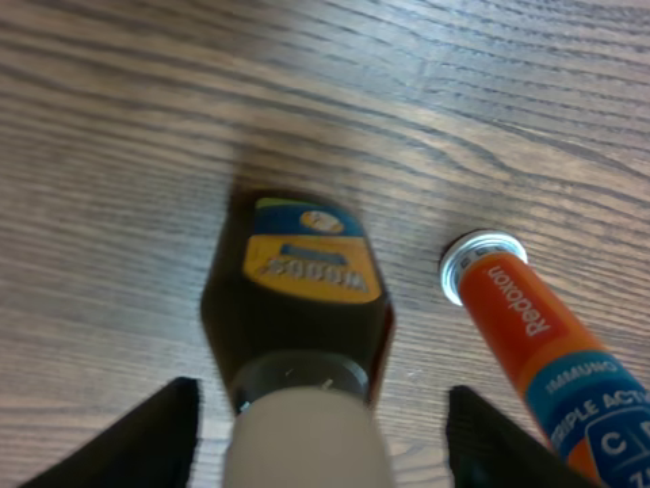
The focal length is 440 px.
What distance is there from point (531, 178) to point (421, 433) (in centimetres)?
13.7

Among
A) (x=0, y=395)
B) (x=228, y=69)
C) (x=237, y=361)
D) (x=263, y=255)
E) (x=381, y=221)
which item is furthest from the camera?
(x=0, y=395)

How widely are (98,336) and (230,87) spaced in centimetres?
11.7

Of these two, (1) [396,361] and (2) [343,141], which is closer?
(2) [343,141]

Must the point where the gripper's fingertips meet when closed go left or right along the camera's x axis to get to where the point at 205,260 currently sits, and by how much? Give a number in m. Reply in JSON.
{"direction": "left", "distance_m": 0.044}

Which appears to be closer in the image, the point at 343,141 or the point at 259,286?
the point at 259,286

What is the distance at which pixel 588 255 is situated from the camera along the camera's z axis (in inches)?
7.07

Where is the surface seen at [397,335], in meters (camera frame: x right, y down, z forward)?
(0.032, 0.040, 0.192)

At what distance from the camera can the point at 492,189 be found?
16.3 centimetres

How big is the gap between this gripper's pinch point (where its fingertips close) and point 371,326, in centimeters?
2.0

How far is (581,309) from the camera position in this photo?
19.3 cm

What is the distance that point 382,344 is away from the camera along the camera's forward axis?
10.2cm

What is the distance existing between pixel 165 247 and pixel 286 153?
58 mm

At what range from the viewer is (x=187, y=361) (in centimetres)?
19.0

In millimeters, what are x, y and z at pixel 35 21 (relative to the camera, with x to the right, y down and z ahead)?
(-85, -65, 127)

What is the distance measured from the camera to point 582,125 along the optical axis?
0.154m

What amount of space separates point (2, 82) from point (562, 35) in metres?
0.176

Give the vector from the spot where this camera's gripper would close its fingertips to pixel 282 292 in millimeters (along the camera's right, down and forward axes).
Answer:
(-8, -23, 6)

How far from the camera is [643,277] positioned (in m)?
0.187

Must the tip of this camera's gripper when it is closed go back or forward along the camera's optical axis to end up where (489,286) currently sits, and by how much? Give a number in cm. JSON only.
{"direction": "forward", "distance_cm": 5.4}

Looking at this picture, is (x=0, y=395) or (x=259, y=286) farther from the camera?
(x=0, y=395)

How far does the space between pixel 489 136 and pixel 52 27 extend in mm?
142

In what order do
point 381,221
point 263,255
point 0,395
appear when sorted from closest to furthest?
point 263,255
point 381,221
point 0,395

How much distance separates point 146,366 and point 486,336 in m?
0.140

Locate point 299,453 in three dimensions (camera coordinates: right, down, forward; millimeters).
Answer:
(-4, 32, 66)

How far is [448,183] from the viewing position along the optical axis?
16.0 centimetres

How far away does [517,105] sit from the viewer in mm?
149
